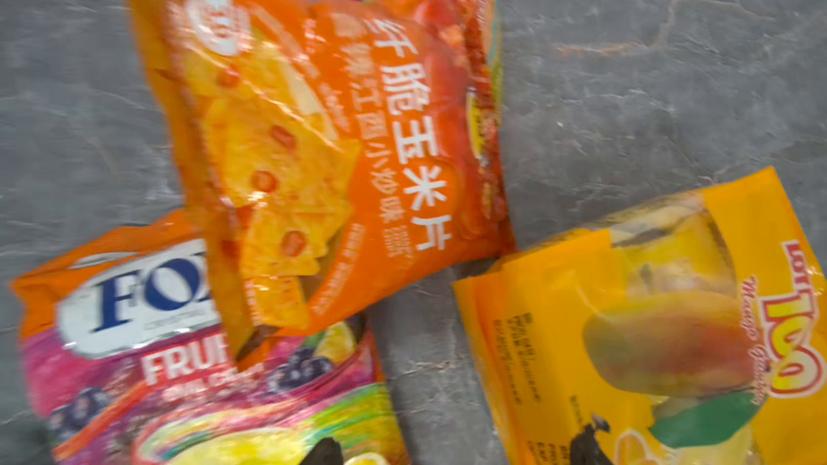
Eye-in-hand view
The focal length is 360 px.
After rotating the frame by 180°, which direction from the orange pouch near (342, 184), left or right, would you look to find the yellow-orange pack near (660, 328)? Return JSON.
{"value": "left"}

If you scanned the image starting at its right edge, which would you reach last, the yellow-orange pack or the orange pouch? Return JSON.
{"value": "the orange pouch"}

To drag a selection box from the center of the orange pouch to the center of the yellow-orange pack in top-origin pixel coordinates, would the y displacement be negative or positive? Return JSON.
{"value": "positive"}

